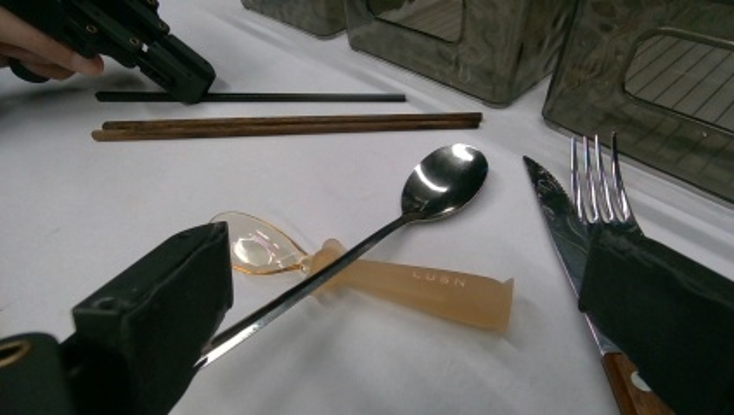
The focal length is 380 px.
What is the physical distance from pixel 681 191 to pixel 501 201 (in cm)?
8.1

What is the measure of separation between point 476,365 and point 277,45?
30.0 cm

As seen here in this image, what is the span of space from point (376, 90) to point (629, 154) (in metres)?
0.153

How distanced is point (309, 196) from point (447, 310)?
0.093m

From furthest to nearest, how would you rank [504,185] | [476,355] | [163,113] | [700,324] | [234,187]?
[163,113]
[234,187]
[504,185]
[476,355]
[700,324]

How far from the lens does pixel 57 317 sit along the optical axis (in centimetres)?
16.1

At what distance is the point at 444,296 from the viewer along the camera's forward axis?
13.7cm

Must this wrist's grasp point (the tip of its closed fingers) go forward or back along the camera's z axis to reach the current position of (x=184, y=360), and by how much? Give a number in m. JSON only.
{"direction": "back", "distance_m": 0.047}

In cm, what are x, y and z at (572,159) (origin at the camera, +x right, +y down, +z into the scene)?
(10.4, -2.4, 19.0)

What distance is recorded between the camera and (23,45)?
223 millimetres

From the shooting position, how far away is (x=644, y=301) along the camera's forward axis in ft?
0.232

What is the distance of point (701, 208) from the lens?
164mm

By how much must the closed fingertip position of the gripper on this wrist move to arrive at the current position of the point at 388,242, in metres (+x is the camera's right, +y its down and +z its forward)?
(0.001, 0.009, 0.057)

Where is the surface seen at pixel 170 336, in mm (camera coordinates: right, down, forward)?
(-32, 21, 61)

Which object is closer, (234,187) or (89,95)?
(234,187)

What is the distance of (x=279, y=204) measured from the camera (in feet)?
0.631

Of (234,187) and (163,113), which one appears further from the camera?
(163,113)

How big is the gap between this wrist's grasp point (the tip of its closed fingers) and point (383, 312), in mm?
49

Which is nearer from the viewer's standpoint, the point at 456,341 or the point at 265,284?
the point at 456,341

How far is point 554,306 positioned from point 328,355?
0.284 feet

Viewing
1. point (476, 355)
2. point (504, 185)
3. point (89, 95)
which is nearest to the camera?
point (476, 355)

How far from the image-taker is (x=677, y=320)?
6.5 cm

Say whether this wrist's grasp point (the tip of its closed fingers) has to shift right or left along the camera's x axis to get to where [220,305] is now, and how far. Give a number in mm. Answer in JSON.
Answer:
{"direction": "left", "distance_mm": 39}

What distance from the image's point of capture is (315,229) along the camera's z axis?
0.179 metres

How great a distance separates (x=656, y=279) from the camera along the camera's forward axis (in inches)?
2.65

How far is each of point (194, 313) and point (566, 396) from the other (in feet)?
0.383

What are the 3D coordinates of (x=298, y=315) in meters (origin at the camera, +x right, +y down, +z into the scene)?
(-0.027, 0.043, 0.149)
